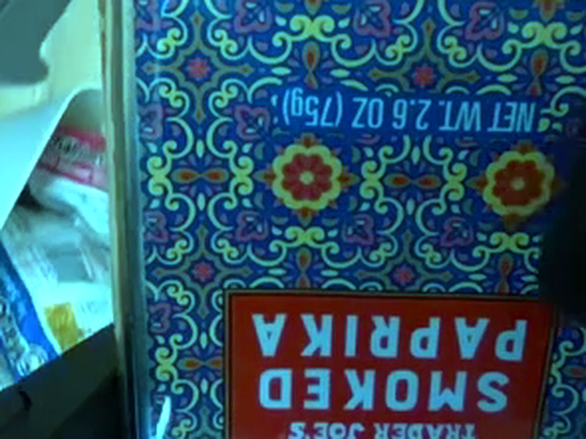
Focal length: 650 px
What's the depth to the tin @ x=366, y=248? About 6.8 cm.
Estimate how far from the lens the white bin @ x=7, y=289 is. About 31.3 cm.
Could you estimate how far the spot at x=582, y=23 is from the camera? About 6.2 cm.
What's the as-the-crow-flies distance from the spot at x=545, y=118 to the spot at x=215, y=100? About 3.3 cm.
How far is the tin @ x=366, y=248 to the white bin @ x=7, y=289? About 28.8 cm.
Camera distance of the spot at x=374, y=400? About 7.2 cm.
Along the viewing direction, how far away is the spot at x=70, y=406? About 6.9 cm.
